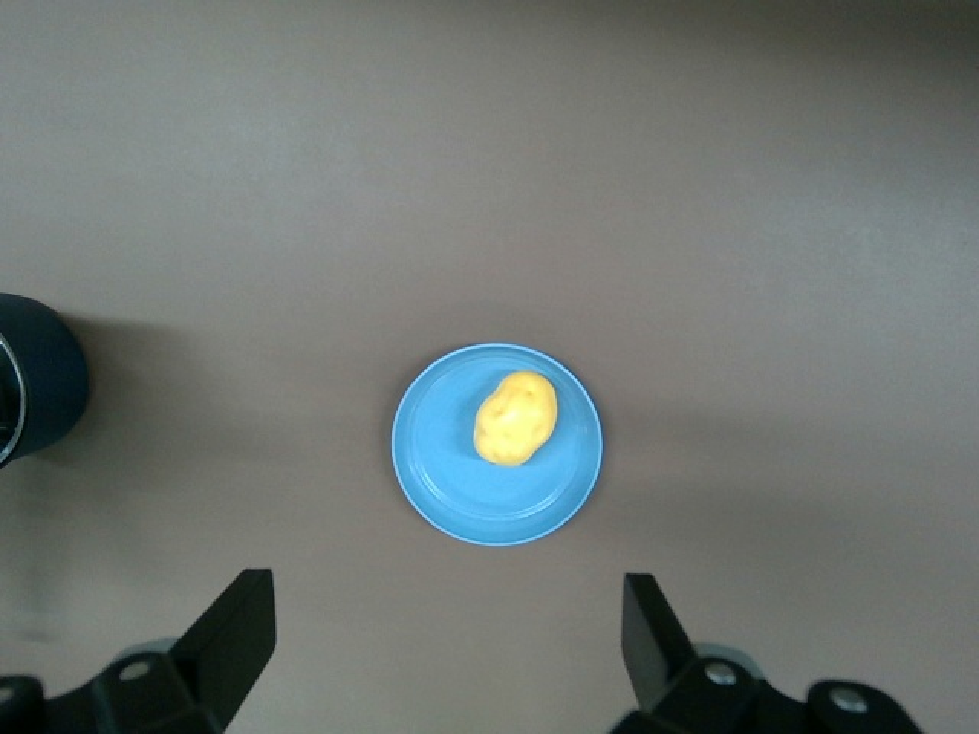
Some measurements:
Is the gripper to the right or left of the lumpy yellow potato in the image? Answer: left
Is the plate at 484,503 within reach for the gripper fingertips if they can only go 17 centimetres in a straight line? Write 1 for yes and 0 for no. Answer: 0
